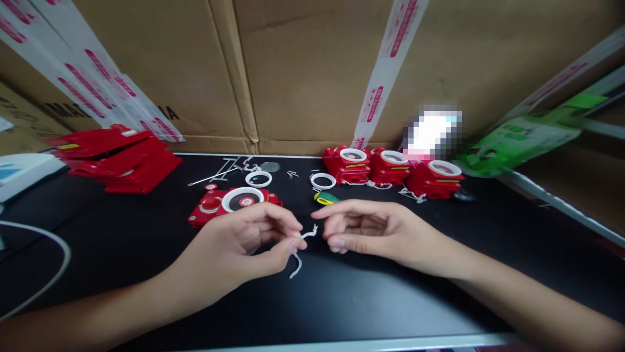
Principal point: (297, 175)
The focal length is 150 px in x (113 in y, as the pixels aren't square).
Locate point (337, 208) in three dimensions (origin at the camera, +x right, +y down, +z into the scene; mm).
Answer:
(45, 49, 171)

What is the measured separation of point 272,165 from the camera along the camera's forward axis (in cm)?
35.9

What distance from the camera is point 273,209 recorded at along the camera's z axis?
0.496 feet

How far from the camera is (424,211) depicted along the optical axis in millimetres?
294

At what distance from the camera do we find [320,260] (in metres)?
0.226

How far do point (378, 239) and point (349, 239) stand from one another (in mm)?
26

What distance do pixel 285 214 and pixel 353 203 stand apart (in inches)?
3.05

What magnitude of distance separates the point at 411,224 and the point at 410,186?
0.723ft

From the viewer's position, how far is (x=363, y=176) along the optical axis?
0.333 meters

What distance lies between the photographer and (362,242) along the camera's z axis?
146 millimetres

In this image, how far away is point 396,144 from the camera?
385 millimetres

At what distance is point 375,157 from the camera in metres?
0.329

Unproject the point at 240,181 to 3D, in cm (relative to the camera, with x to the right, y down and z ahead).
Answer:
(-11.9, 1.6, 31.6)

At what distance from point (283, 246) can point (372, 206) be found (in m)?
0.105

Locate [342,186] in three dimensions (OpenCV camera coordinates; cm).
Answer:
(9.7, 3.2, 33.1)

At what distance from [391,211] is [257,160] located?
31.0 centimetres

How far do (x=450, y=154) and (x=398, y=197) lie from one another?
218 millimetres

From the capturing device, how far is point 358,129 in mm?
351
